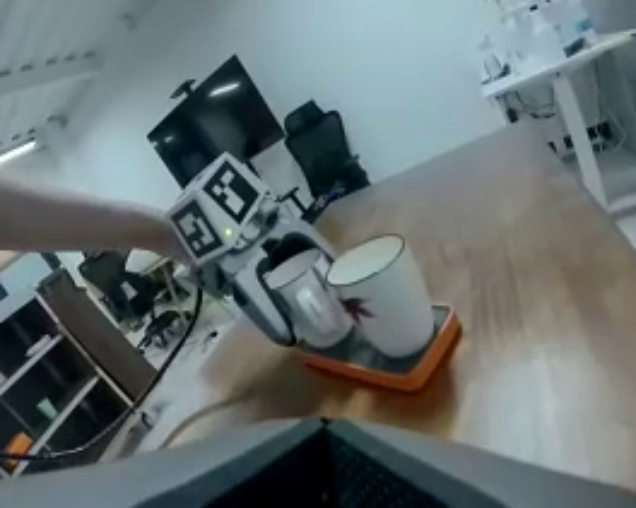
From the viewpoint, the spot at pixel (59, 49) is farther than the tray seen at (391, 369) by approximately 8.2 feet.
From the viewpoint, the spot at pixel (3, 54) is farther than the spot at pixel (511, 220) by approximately 6.1 feet.
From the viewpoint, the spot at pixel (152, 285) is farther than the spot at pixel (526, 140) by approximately 8.9 feet.
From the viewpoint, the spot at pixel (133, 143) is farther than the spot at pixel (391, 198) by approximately 9.3 feet.
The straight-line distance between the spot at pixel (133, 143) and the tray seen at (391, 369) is 13.7 feet.
